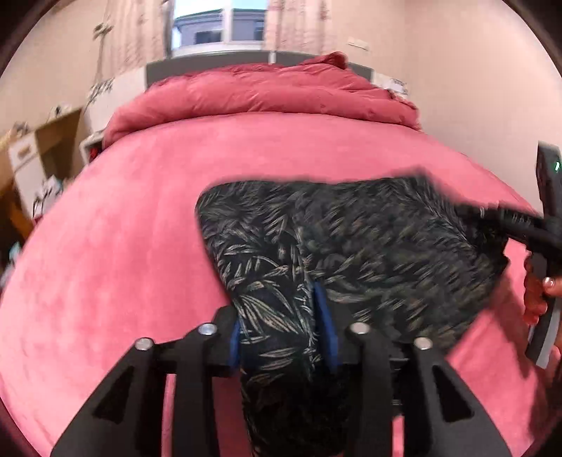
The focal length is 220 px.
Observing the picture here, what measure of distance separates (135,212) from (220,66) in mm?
1414

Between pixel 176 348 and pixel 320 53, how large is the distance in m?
1.88

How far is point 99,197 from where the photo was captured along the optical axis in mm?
272

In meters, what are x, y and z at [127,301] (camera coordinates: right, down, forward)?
(-0.134, 0.058, 0.149)

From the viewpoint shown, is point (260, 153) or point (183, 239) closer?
point (183, 239)

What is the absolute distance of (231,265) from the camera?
133 mm

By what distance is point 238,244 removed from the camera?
14.7cm

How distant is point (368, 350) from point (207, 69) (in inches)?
63.77

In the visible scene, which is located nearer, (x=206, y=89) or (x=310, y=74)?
(x=206, y=89)

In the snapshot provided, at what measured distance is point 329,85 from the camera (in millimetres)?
1022

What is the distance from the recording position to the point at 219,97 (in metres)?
0.69

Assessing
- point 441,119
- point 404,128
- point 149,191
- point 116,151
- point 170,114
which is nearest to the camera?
point 149,191

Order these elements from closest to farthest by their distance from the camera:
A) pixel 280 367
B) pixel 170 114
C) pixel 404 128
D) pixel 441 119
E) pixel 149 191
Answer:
pixel 280 367 < pixel 149 191 < pixel 170 114 < pixel 404 128 < pixel 441 119

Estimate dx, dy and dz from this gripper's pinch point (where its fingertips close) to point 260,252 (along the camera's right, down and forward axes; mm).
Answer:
(-13, -24, 8)

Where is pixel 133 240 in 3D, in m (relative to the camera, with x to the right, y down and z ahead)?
(-0.163, 0.006, 0.202)

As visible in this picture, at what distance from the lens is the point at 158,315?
0.479ft

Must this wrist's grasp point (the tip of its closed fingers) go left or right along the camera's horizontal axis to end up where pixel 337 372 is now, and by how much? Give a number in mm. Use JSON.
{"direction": "right", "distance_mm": 20}

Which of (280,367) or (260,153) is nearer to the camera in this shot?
(280,367)

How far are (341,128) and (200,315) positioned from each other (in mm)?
691

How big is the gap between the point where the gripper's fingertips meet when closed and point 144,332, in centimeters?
11.4

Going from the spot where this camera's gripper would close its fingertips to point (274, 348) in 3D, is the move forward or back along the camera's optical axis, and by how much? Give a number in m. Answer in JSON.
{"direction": "back", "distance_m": 0.042}

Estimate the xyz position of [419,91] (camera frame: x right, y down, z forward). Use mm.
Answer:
(1328, -1379, 1402)

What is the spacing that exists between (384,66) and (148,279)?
2352 mm

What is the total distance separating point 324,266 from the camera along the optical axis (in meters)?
0.15

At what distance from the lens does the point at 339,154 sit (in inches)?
16.52

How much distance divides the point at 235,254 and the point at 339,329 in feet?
0.28

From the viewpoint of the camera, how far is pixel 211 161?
35.6cm
